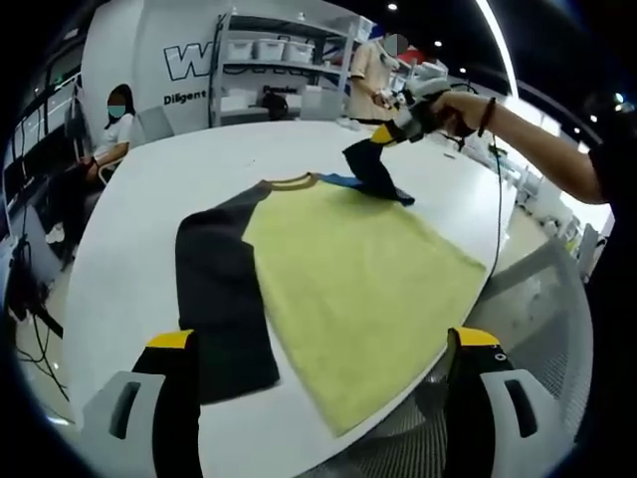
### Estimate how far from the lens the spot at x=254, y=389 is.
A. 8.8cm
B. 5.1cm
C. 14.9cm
C

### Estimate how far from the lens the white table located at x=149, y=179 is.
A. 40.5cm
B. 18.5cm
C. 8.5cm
A

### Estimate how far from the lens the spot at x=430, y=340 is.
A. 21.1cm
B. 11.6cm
A

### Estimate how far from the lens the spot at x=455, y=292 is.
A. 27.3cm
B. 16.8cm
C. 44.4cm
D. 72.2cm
A

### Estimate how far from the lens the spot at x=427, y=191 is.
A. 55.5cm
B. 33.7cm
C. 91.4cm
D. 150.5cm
A

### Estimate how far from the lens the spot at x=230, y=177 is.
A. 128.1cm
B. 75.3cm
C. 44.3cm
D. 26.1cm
C

